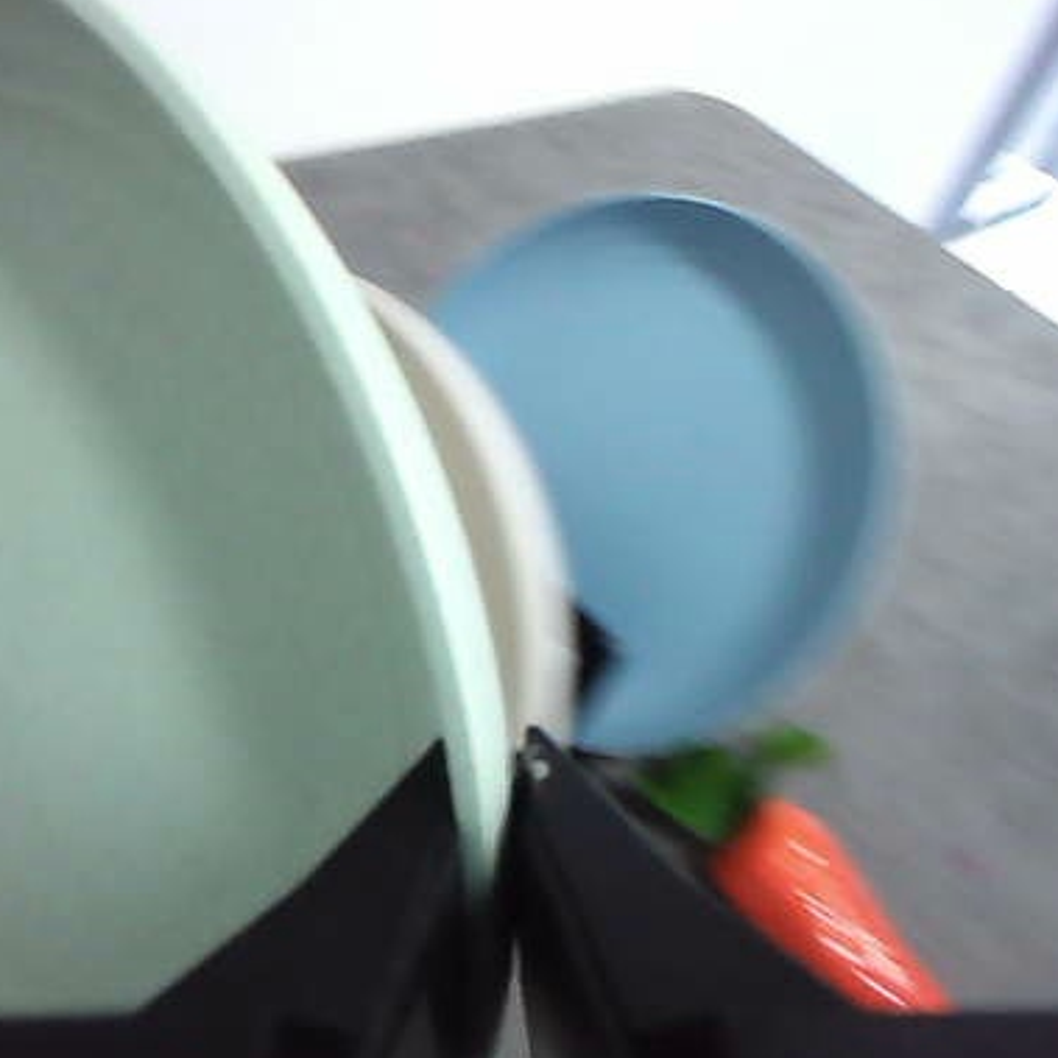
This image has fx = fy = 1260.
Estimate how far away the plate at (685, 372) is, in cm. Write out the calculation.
Actual size ≈ 18.4 cm
Opposite edges: (611, 199), (780, 699)
Size in the image = sqrt((780 - 611)^2 + (699 - 199)^2) = 528 px
Distance from the camera = focal length * actual size / size in the image = 1260 * 18.4 / 528 = 43.9 cm
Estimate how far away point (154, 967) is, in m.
0.177
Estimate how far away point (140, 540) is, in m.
0.165
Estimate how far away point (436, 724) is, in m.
0.132
